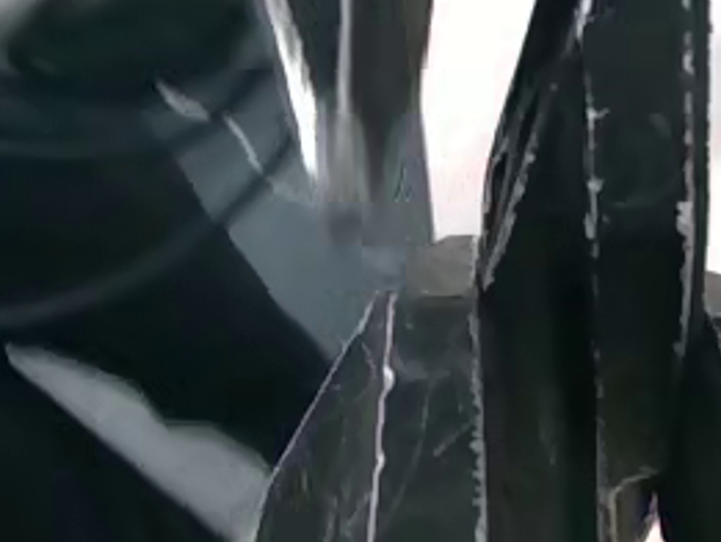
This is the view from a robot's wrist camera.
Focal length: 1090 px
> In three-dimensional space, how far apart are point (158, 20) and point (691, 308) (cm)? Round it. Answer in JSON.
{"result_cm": 23}
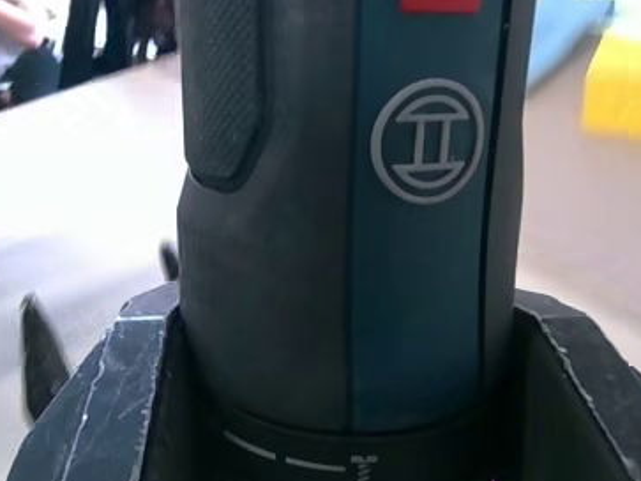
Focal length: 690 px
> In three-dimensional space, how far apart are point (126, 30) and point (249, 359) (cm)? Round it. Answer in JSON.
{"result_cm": 104}
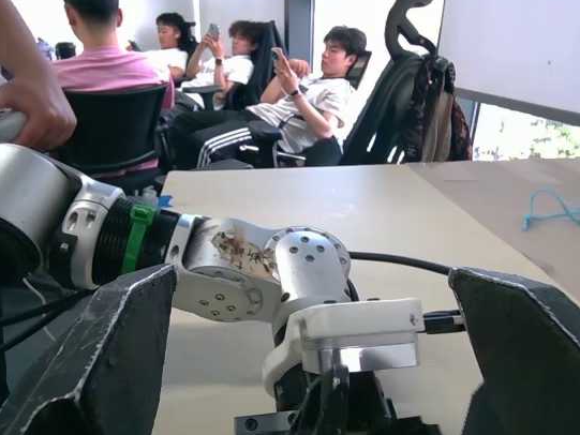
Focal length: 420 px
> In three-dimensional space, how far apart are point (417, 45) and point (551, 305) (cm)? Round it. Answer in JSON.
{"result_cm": 104}
